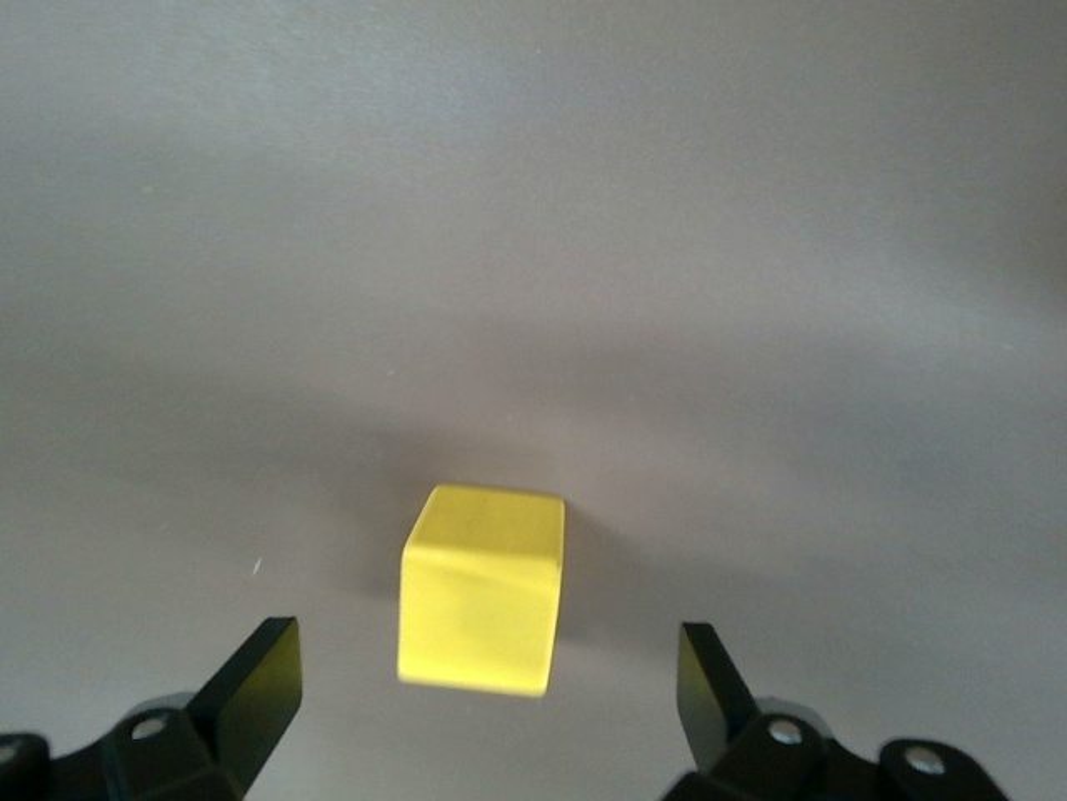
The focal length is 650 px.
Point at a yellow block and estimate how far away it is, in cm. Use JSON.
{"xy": [484, 551], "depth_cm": 20.3}
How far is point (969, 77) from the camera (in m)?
0.194
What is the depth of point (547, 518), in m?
0.228
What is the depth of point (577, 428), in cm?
23.4
